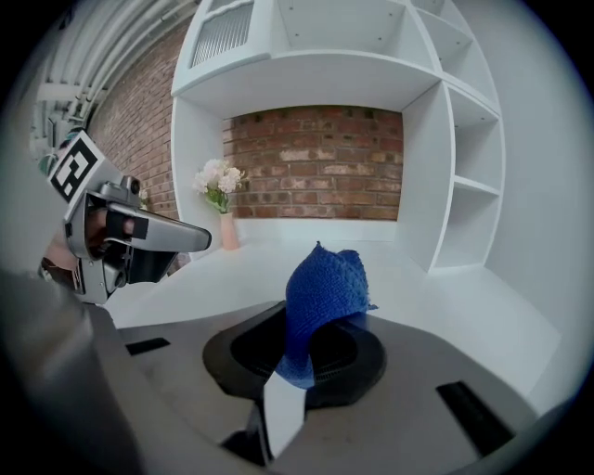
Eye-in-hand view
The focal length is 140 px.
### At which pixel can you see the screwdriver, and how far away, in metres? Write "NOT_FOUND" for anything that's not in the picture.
NOT_FOUND

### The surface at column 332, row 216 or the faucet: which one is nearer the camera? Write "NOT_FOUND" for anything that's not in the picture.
NOT_FOUND

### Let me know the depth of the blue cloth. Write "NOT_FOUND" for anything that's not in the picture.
Around 0.076 m

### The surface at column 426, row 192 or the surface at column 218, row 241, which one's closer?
The surface at column 426, row 192

